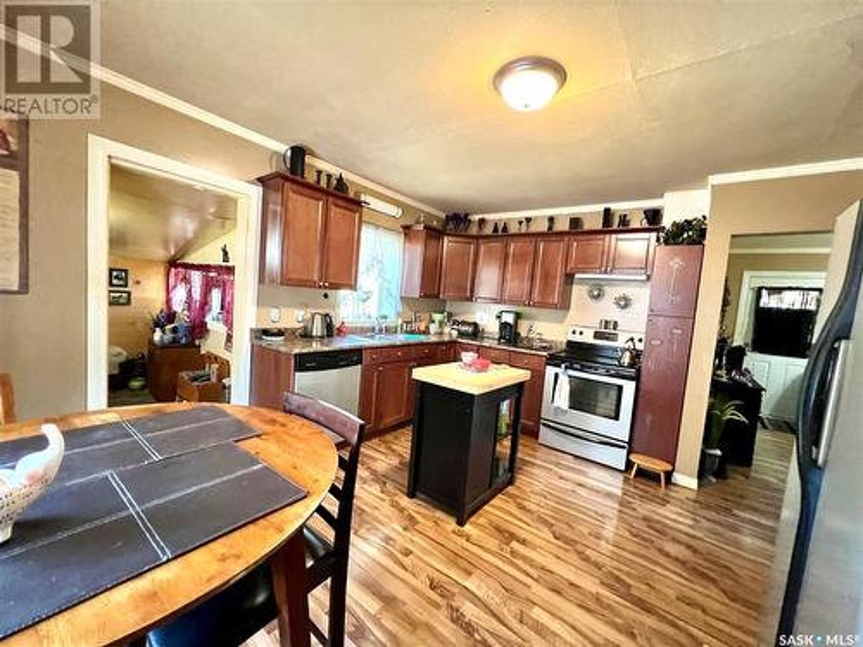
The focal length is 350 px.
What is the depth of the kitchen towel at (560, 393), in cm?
333.8
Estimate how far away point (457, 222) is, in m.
4.62
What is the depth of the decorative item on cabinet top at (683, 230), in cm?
295.9
